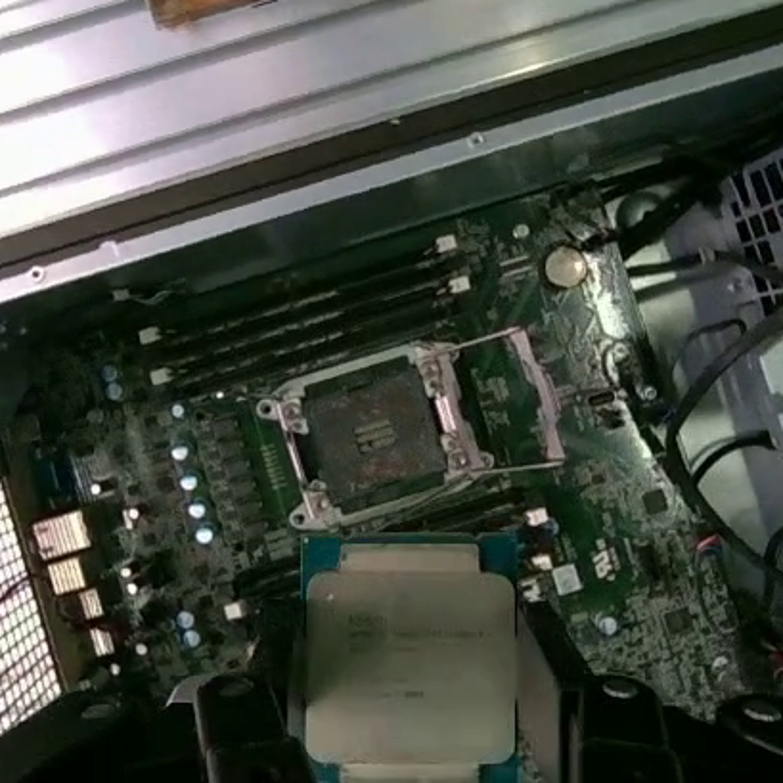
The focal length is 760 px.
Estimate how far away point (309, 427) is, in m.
0.37
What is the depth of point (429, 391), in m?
0.37
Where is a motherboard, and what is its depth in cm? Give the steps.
Pixel: (448, 376)
Edges: (52, 591), (649, 448)
Span in pixels = √((649 - 52)² + (591 - 448)²) = 614 px
True span ≈ 28.9 cm
Depth = focal length · true span / span in pixels = 760 · 28.9 / 614 = 35.8 cm
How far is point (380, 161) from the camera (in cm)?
22.7
